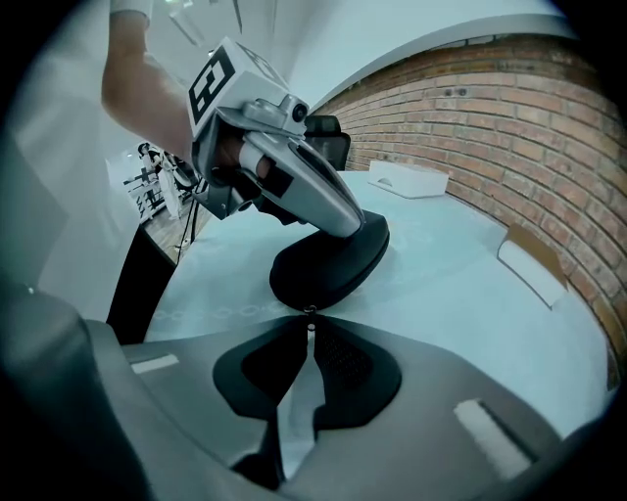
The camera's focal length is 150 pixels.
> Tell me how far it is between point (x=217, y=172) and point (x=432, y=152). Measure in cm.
82.2 cm
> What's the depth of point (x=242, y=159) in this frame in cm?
9.6 cm
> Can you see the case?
Yes
